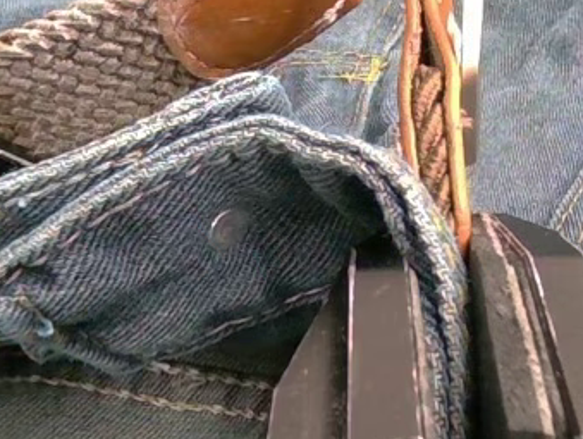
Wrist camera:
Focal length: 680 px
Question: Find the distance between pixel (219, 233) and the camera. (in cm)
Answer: about 9.3 cm

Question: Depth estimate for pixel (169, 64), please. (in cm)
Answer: about 12.8 cm

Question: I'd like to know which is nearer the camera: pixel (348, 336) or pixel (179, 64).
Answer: pixel (348, 336)

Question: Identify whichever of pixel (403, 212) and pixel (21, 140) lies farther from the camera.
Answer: pixel (21, 140)

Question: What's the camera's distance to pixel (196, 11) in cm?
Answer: about 12.3 cm

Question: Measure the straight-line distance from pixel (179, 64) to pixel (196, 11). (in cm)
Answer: about 1.0 cm

